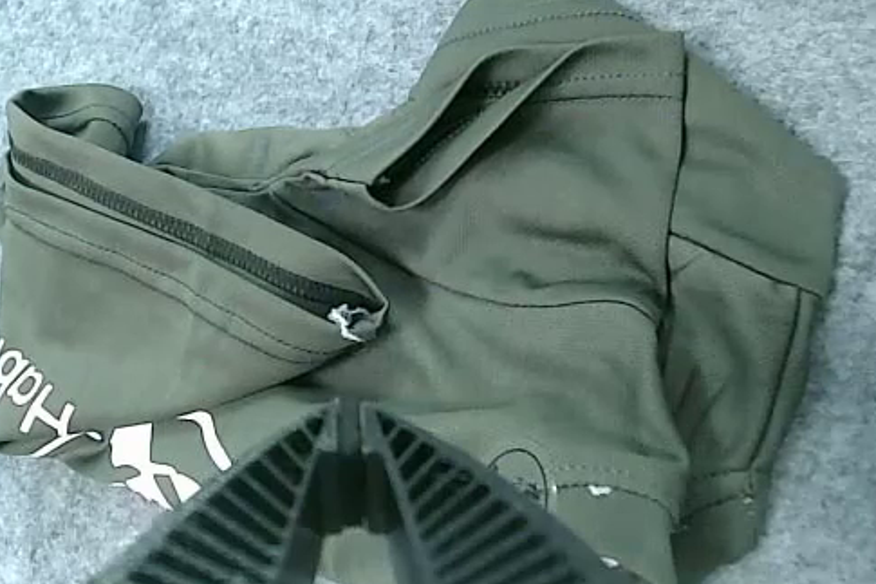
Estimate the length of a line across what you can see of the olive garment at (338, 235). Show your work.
Actual size ≈ 26.2 cm
Edge pixels: (0, 172), (811, 324)
Apparent size = √((811 − 0)² + (324 − 172)²) = 825 px
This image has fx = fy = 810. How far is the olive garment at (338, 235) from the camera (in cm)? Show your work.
Depth = focal length × actual size ÷ apparent size = 810 × 26.2 ÷ 825 = 25.7 cm
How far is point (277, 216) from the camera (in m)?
0.270
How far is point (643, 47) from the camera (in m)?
0.228
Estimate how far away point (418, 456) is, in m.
0.117
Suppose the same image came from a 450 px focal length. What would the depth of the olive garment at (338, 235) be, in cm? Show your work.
Depth = focal length × actual size ÷ apparent size = 450 × 26.2 ÷ 825 = 14.3 cm
